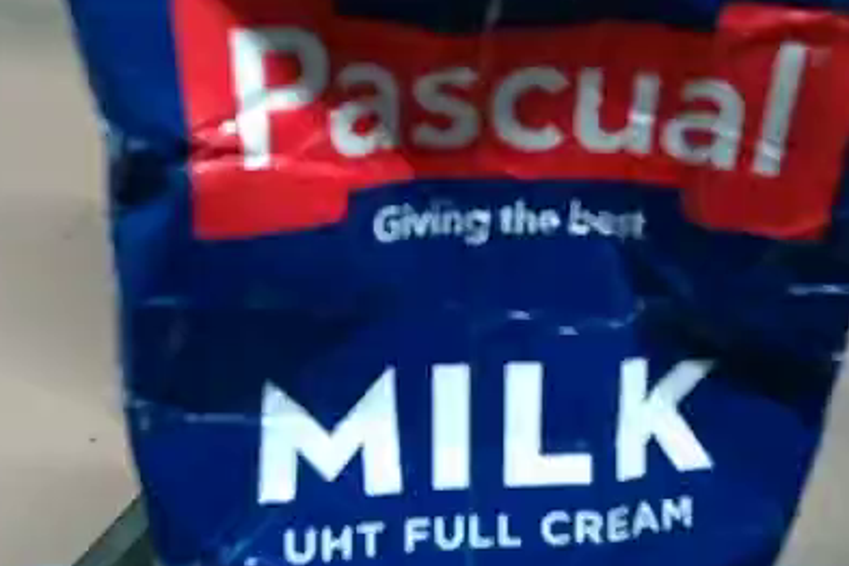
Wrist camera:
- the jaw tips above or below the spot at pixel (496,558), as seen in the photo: above
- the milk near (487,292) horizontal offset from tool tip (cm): right by 0.9
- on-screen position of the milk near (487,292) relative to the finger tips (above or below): above
